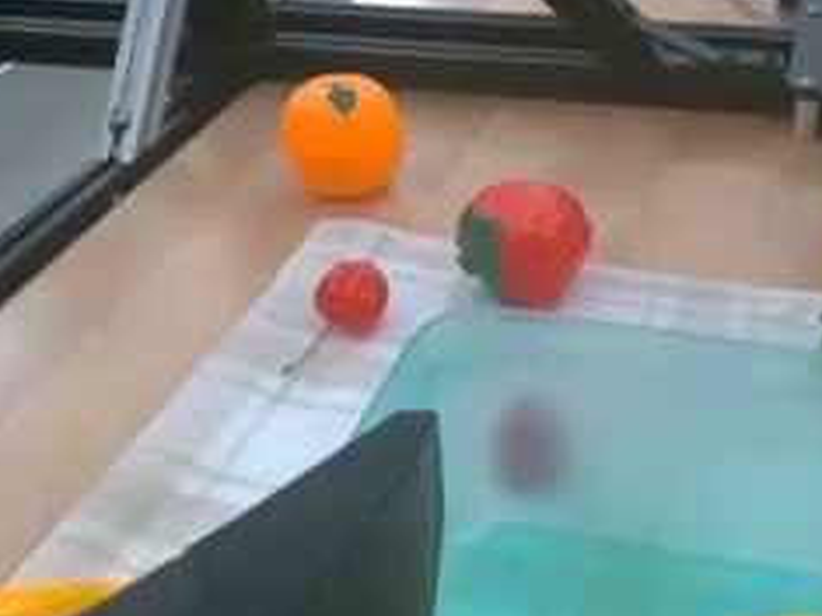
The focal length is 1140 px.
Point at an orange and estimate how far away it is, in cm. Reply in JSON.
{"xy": [341, 117], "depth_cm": 47.0}
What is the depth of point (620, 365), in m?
0.29
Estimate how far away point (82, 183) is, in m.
0.50
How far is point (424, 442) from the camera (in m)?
0.10
